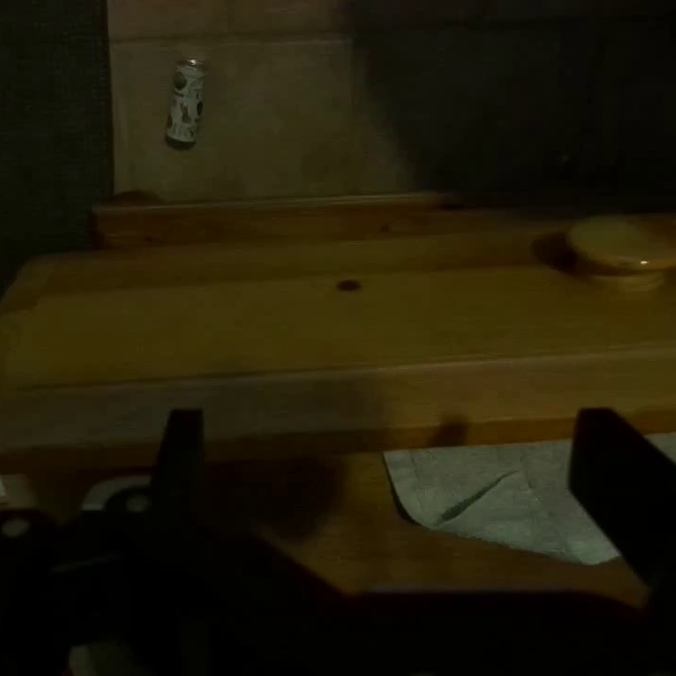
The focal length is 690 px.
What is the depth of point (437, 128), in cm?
90.3
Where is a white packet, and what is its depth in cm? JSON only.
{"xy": [501, 502], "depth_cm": 42.4}
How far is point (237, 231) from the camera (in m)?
0.82
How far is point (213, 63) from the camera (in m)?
0.86
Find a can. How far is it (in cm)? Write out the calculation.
Position in the image: (187, 103)
Edge pixels: (180, 150), (192, 58)
Span in pixels = sqrt((192 - 180)^2 + (150 - 58)^2) = 93 px
True span: about 11.4 cm
Depth = focal length * true span / span in pixels = 690 * 11.4 / 93 = 84.6 cm
